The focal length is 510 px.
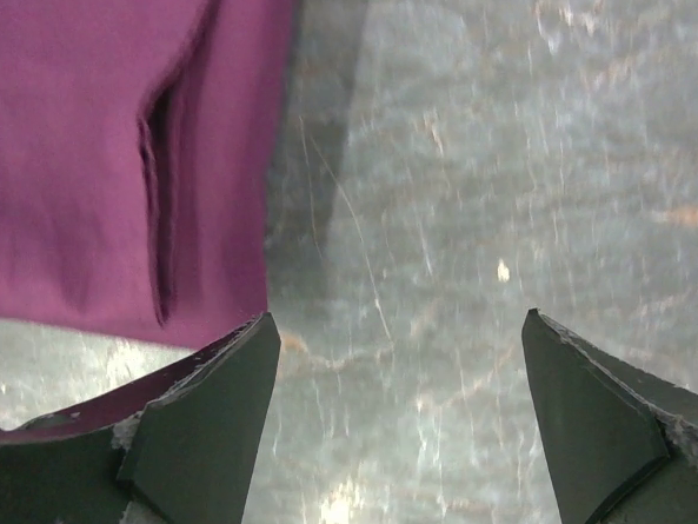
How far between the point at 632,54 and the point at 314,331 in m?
0.24

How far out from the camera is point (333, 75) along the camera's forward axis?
10.90 inches

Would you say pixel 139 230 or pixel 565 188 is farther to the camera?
pixel 565 188

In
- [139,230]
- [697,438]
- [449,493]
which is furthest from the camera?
[449,493]

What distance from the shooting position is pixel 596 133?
0.893 ft

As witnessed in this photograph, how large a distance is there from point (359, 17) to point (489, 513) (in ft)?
0.92

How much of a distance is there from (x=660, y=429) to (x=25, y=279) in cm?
21.4

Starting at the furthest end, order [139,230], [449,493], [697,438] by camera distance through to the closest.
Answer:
[449,493] > [139,230] > [697,438]

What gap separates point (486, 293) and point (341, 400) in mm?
97

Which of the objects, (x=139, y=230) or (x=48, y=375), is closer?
(x=139, y=230)

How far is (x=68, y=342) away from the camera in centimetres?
27.8

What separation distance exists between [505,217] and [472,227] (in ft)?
0.06

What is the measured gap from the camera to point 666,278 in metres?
0.27

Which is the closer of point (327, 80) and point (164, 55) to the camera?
point (164, 55)

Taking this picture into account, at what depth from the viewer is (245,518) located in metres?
0.27

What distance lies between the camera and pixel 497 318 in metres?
0.27

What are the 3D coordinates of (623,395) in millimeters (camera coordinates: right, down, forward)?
(47, 23, 82)

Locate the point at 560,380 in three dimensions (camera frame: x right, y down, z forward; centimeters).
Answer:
(4.8, 2.7, 11.0)

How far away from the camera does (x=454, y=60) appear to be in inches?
10.83

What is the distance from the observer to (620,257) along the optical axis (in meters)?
0.27

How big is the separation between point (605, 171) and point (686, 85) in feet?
0.23

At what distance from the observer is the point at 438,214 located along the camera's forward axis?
274 millimetres

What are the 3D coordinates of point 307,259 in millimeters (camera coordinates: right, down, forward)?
(-21, -1, 276)
